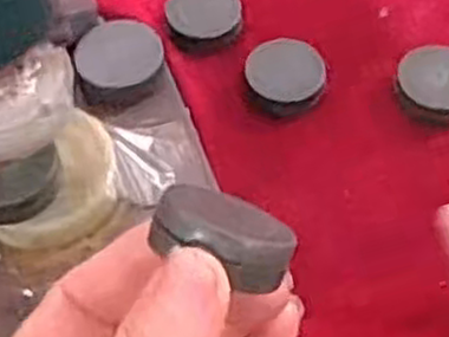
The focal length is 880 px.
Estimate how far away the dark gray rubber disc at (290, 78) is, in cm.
36.2
